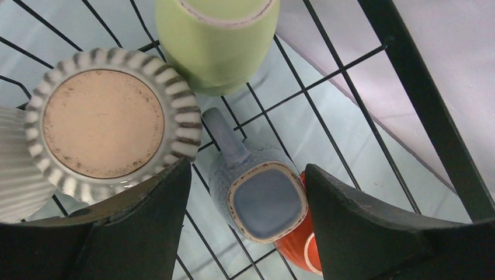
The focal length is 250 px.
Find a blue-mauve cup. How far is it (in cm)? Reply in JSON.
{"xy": [257, 189], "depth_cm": 13.8}
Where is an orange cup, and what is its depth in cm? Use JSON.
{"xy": [296, 245], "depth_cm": 18.5}
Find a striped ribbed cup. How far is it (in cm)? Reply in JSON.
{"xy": [26, 189], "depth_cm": 15.6}
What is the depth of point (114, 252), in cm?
6.8
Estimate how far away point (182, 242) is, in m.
0.23
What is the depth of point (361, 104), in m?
0.15
